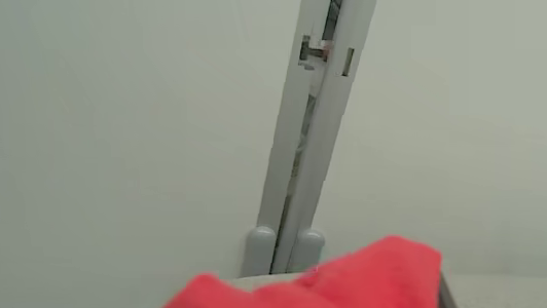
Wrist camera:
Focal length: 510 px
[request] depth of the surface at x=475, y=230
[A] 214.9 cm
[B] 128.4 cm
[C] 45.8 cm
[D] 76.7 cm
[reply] D
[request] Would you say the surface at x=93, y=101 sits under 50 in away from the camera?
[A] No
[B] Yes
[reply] B
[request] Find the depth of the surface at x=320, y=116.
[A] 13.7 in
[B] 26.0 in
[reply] B
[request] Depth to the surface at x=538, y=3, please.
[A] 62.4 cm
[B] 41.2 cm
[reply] A
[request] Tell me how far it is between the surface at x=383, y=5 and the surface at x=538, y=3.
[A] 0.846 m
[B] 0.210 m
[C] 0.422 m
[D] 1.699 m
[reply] B
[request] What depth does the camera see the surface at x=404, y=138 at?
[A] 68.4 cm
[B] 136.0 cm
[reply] A
